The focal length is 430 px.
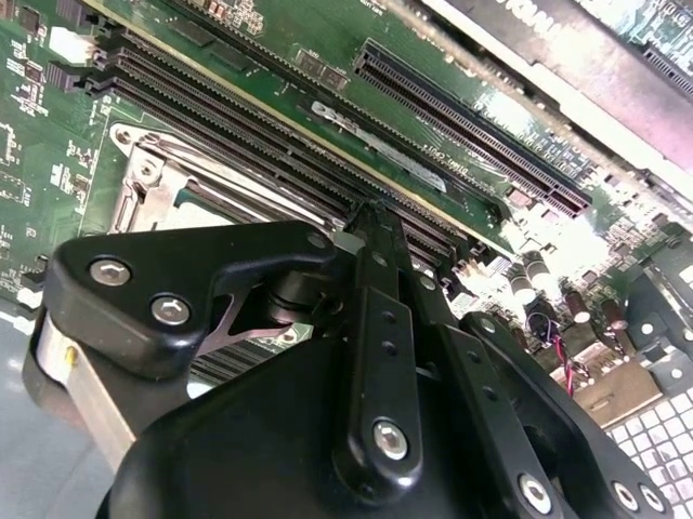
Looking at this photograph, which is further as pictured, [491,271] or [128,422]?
[491,271]

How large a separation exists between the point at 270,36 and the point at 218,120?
0.110ft

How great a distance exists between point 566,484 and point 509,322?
10.7 cm

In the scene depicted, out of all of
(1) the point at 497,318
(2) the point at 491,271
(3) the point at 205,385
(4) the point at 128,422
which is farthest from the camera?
(3) the point at 205,385

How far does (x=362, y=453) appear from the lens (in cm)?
6.0

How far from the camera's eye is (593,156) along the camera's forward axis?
0.228 feet

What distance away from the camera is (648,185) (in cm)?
7.5

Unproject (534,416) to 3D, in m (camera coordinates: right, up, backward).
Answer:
(0.044, -0.037, -0.098)

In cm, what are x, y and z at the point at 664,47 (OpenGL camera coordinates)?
(9.1, 6.0, -12.1)

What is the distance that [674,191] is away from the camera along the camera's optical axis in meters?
0.075

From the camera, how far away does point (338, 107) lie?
0.134 metres

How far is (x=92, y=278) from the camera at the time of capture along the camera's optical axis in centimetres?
7.1

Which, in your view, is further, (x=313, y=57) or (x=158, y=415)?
(x=313, y=57)

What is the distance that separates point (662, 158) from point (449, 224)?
0.090 metres

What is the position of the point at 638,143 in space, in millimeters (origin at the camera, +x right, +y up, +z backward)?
(48, 18, -69)

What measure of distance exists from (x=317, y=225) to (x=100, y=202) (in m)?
0.089

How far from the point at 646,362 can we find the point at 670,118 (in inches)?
5.04

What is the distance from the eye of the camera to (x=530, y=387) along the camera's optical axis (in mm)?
100

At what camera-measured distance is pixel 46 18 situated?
13.3 cm

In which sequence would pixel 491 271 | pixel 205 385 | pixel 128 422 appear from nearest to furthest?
pixel 128 422 → pixel 491 271 → pixel 205 385

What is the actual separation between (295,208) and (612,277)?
13.0cm

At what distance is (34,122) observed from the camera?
154 mm

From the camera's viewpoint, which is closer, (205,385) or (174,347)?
(174,347)
